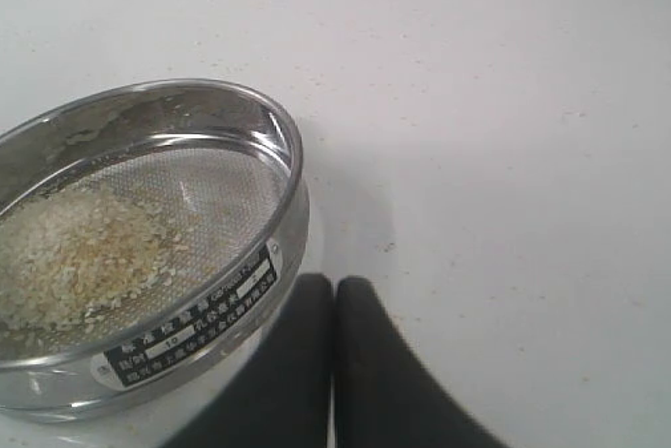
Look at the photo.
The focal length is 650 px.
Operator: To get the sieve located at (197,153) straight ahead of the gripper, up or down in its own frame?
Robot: Move the gripper down.
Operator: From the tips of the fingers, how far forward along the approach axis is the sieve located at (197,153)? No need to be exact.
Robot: 30cm more.
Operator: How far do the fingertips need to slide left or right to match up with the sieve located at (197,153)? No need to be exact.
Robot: I'd say 8cm left.
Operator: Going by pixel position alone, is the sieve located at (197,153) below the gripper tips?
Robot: No.
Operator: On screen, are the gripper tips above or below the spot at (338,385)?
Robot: In the frame, the gripper tips are above the spot at (338,385).
